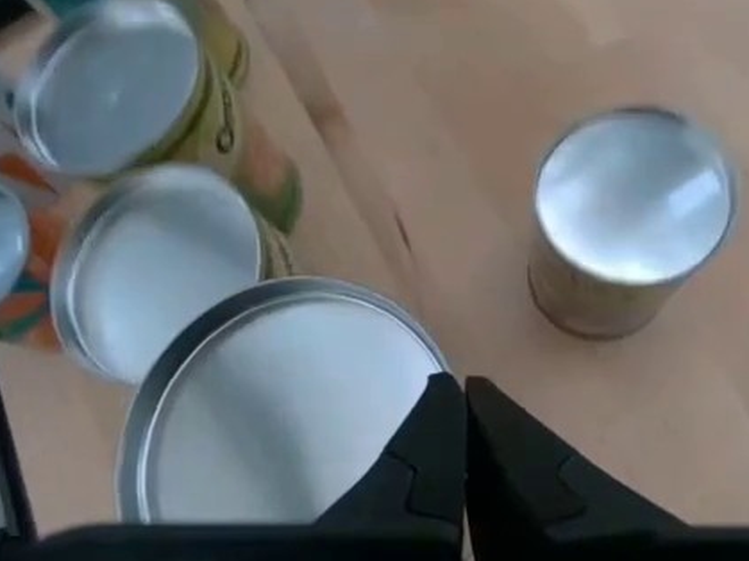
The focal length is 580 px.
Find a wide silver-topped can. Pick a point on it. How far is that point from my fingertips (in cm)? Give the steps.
Where the fingertips would meet: pixel (467, 398), depth ≈ 10.9 cm
Wide silver-topped can: pixel (635, 192), depth ≈ 20.2 cm
Forward = object depth − fingertip depth = 20.2 − 10.9 = 9.3 cm
Right of the fingertips ≈ 6.8 cm
Down from the fingertips ≈ -5.6 cm
Straight-line distance = √(forward² + right² + down²) = √(9.3² + 6.8² + (-5.6)²) = 12.8 cm
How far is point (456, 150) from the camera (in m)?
0.325
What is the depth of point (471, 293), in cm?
30.0
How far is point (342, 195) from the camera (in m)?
0.282
